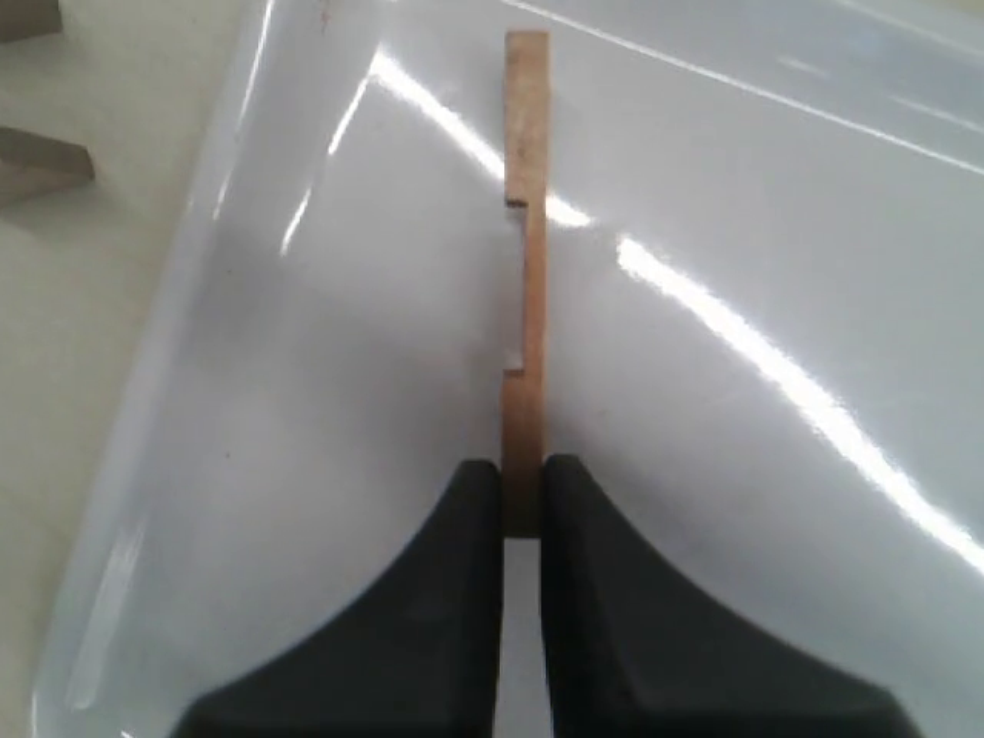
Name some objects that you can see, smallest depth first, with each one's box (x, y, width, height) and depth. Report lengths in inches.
brown wooden block: [501, 372, 43, 166], 4.5 in
brown wooden block: [506, 31, 44, 173], 4.6 in

